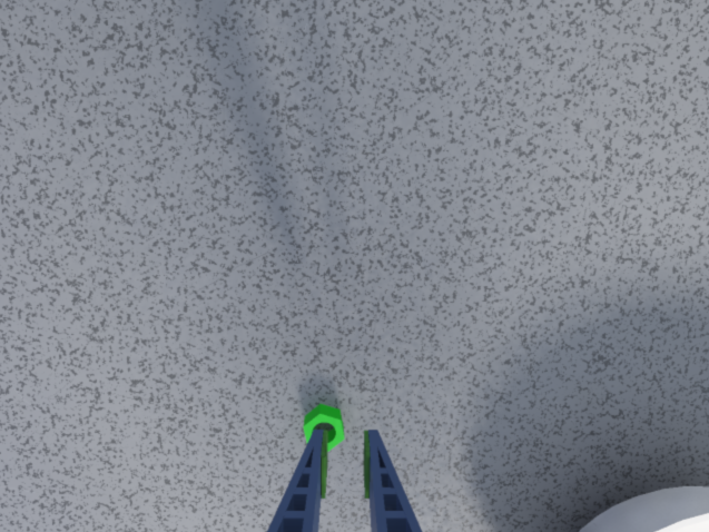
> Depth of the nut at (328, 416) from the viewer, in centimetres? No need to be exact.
18
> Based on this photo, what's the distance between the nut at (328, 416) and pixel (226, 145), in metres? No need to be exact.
0.12
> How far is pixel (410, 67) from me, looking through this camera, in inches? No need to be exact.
6
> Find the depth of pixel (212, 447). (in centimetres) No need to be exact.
19
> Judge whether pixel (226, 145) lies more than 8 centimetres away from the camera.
Yes.
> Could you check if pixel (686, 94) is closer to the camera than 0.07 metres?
No.
